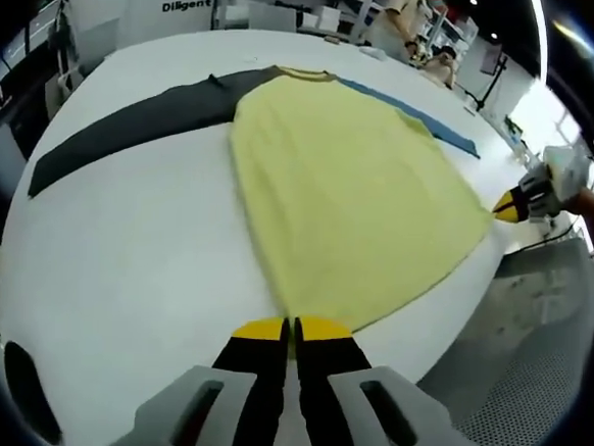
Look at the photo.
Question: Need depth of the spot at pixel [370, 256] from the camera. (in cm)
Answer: 17 cm

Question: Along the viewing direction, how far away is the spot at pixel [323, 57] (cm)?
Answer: 50 cm

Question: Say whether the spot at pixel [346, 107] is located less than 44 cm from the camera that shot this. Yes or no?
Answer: yes

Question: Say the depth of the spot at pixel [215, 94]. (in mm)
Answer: 250 mm

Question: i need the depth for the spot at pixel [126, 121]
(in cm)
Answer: 19 cm

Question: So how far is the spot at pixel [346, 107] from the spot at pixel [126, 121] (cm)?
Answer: 32 cm

